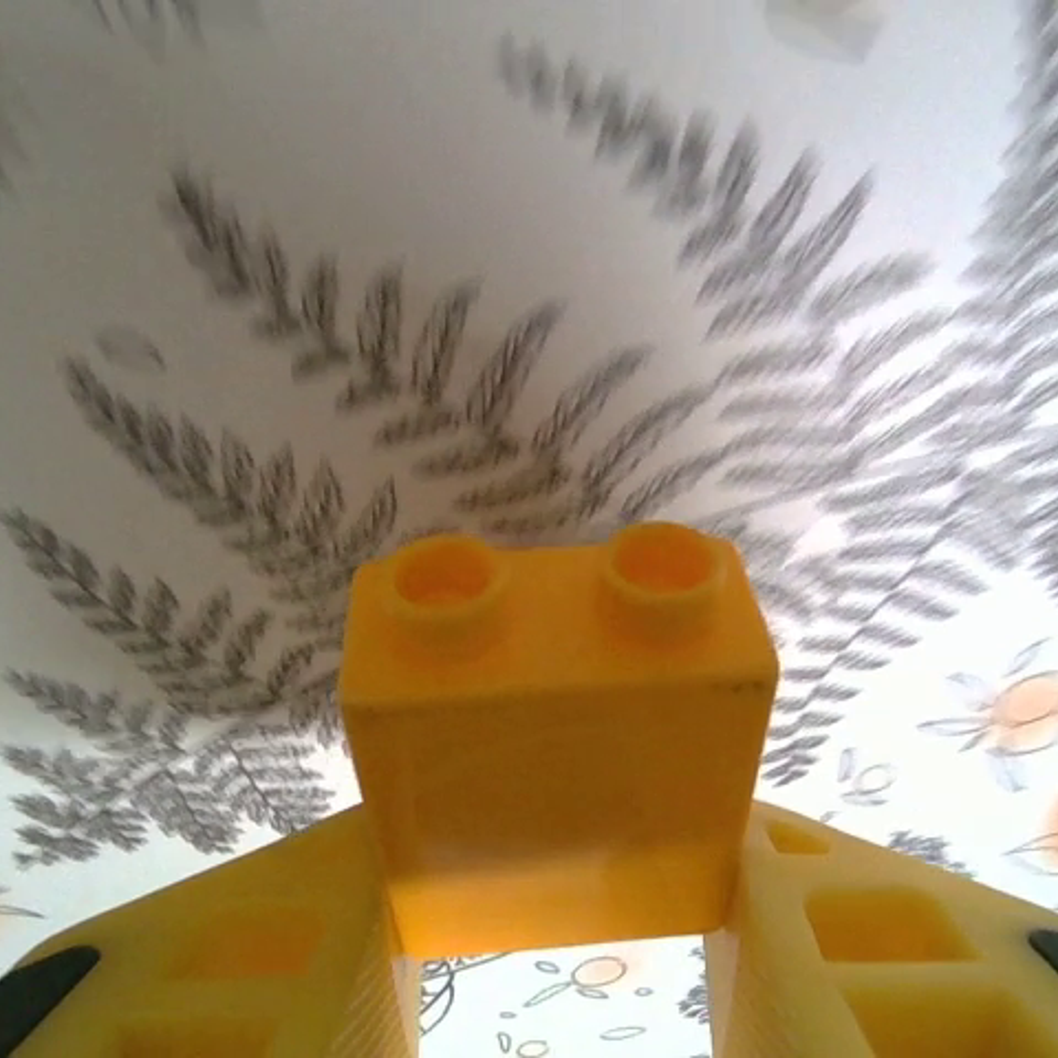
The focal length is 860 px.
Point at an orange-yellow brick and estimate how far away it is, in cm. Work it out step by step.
Position in the image: (554, 706)
Edges: (353, 755), (768, 716)
Span in the image = √((768 - 353)² + (755 - 716)²) = 417 px
Physical span ≈ 3.1 cm
Distance = focal length · physical span / span in the image = 860 · 3.1 / 417 = 6.4 cm
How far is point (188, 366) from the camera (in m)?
0.078
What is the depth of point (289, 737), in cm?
10.5
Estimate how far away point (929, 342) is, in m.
0.088
